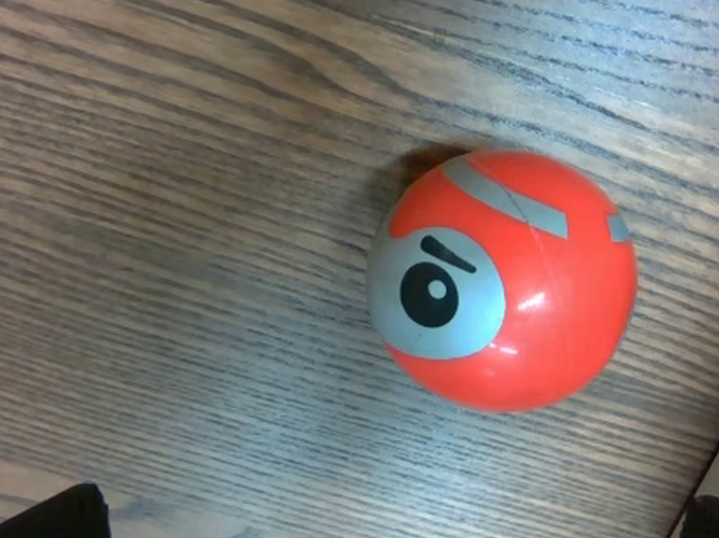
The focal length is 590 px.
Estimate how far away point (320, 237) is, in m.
0.162
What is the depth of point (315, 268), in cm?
16.6
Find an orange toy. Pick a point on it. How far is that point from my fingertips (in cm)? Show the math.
Where the fingertips would meet: pixel (392, 516), depth: about 9.5 cm
Orange toy: pixel (501, 262), depth: about 10.7 cm
Ahead = object depth - fingertip depth = 10.7 - 9.5 = 1.2 cm
Right of the fingertips: about 2.0 cm
Down from the fingertips: about -4.2 cm
Distance = sqrt(ahead^2 + right^2 + down^2) = sqrt(1.2^2 + 2.0^2 + (-4.2)^2) = 4.8 cm
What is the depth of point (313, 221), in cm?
16.1
